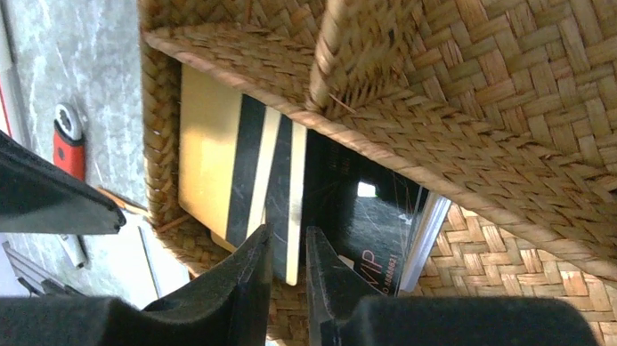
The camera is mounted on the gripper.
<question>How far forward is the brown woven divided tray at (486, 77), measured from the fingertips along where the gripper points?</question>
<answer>3.3 centimeters.</answer>
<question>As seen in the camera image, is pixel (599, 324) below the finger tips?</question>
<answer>Yes.</answer>
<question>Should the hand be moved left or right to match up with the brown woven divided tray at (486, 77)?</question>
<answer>Right.</answer>
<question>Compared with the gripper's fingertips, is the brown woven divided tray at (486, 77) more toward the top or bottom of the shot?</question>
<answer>Top.</answer>
